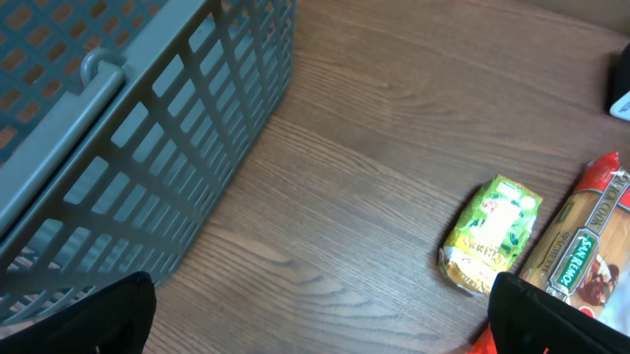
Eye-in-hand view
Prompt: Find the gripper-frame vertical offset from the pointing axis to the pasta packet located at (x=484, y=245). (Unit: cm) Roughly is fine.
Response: down 15 cm

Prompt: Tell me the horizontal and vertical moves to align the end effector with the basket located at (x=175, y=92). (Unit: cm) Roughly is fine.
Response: left 9 cm / up 3 cm

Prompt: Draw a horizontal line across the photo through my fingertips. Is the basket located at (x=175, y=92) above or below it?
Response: above

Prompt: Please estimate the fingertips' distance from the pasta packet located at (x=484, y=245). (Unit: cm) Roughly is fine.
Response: 32 cm

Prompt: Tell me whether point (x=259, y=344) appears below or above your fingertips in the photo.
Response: below

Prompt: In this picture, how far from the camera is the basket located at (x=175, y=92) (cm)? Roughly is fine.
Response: 21 cm

